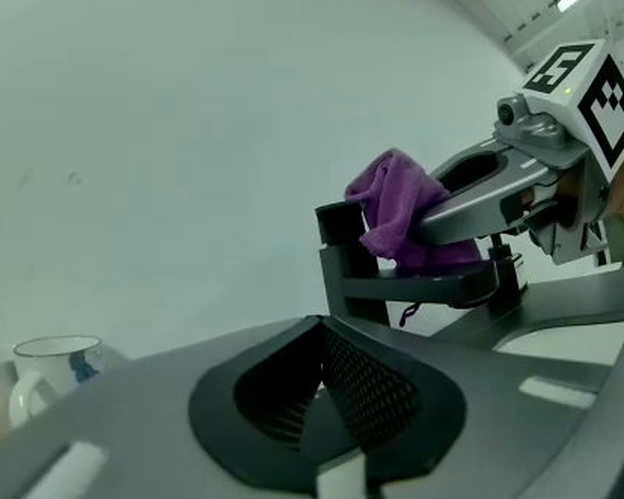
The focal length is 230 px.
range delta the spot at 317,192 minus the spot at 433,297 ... 16.0 cm
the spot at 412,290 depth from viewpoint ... 12.6 cm
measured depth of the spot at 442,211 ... 13.7 cm
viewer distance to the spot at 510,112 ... 12.0 cm
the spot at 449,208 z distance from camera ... 13.4 cm
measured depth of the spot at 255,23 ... 26.8 cm
